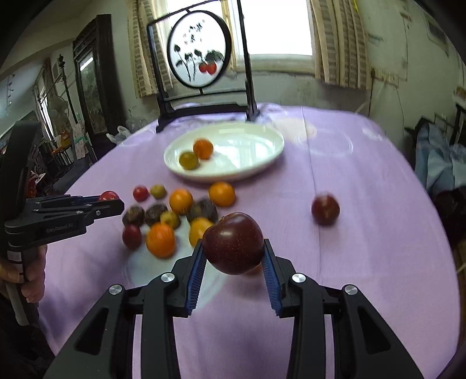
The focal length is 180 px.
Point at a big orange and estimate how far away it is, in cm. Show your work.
Pixel: (222, 195)
Opposite edges: (208, 194), (235, 194)
Apparent size = 235 - 208 = 27 px
Real size ≈ 4.0 cm
Distance from the camera = focal length · real size / apparent size = 180 · 4.0 / 27 = 26.7 cm
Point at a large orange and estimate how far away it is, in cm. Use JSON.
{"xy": [160, 242], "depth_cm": 19.9}
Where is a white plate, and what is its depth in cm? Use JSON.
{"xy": [245, 147], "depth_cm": 39.3}
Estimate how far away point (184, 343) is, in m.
0.13
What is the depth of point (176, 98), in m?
0.56
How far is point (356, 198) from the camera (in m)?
0.24
